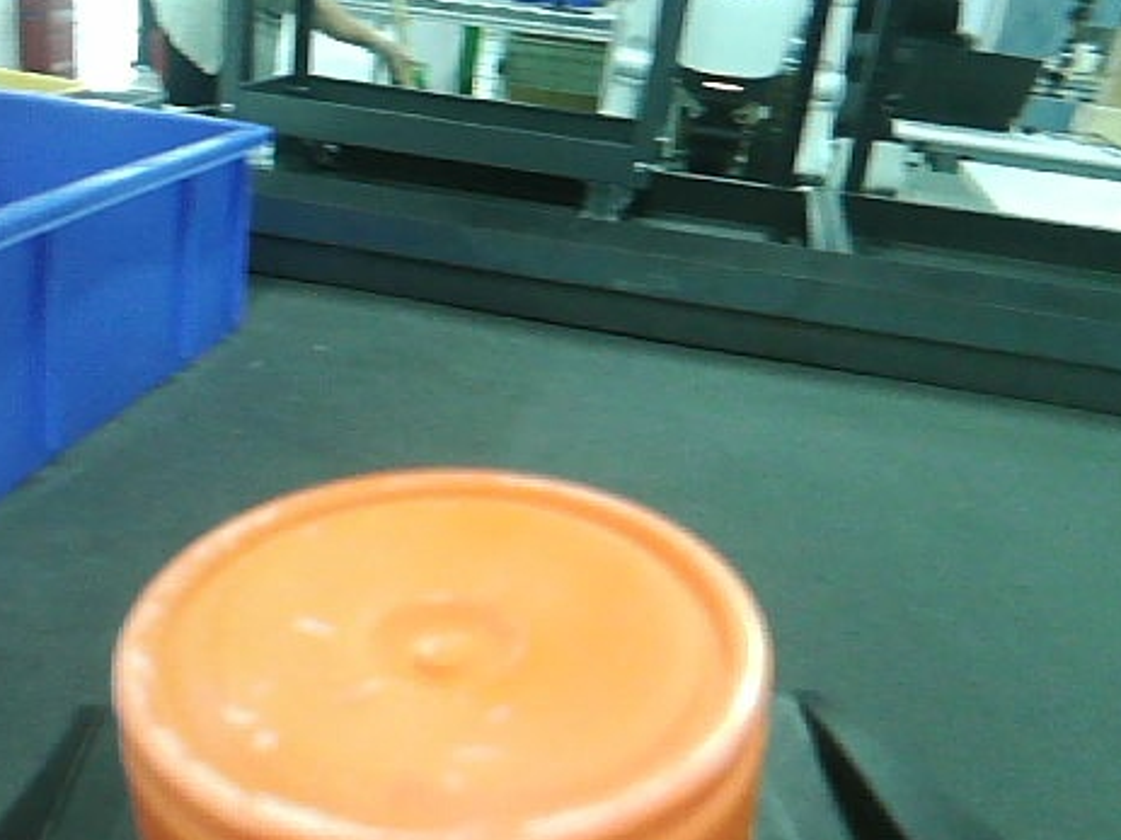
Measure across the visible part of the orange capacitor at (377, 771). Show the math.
Physical size ≈ 4.0 cm
Endpoints: (127, 771), (761, 771)
Size in pixels = 761 - 127 = 634 px
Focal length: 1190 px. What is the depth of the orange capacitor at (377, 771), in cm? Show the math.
Depth = focal length · physical size / size in pixels = 1190 · 4.0 / 634 = 7.5 cm
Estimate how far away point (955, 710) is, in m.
0.606
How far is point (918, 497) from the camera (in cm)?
83.8
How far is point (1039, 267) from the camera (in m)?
1.323
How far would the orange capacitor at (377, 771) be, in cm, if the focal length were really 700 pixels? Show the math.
Depth = focal length · physical size / size in pixels = 700 · 4.0 / 634 = 4.4 cm
